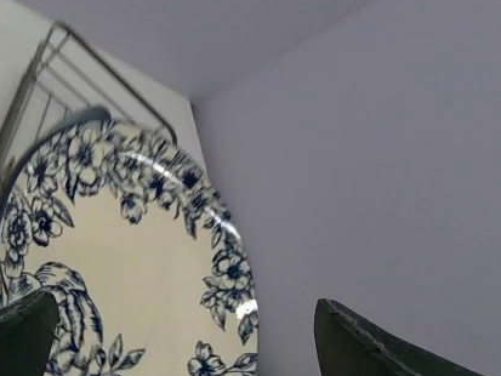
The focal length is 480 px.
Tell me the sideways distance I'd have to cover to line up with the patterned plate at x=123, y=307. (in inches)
That's 1.7 in left.
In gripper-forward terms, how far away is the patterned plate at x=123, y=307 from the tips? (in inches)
It's 2.9 in.
